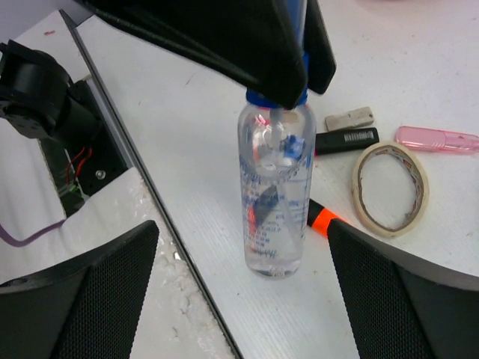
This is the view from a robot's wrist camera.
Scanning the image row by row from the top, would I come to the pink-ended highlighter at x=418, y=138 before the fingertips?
yes
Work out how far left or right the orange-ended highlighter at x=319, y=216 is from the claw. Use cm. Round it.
right by 8 cm
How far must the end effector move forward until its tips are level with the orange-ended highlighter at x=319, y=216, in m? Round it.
0.10 m
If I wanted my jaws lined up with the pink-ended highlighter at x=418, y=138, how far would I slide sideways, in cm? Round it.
right by 19 cm
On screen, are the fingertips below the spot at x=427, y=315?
no
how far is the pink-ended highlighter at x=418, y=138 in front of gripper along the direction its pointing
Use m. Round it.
0.17 m
